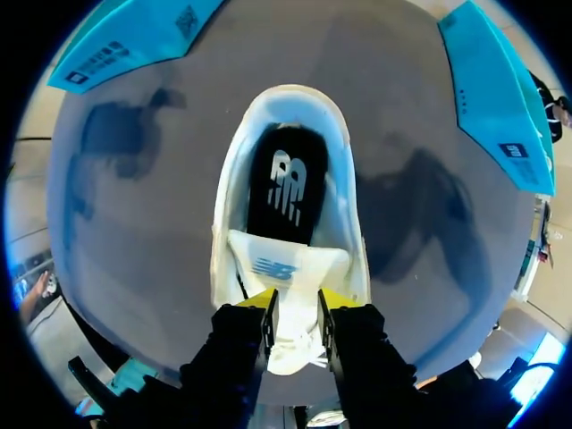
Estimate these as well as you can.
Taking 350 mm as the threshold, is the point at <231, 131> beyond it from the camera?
No

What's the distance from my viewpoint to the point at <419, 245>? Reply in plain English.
The depth at the point at <419, 245> is 216 mm.

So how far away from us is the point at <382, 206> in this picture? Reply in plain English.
The distance between the lens and the point at <382, 206> is 201 mm.

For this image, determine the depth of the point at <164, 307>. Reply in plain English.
Looking through the camera, the point at <164, 307> is about 209 mm away.

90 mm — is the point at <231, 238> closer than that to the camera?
No

